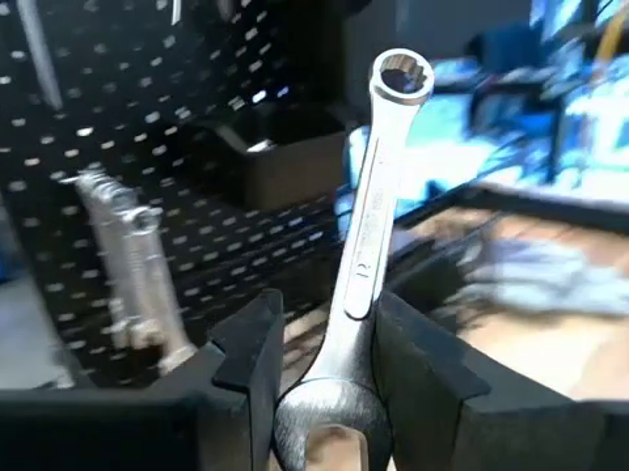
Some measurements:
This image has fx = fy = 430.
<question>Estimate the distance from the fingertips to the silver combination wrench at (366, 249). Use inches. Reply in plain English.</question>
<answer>I'd put it at 0.9 inches.</answer>
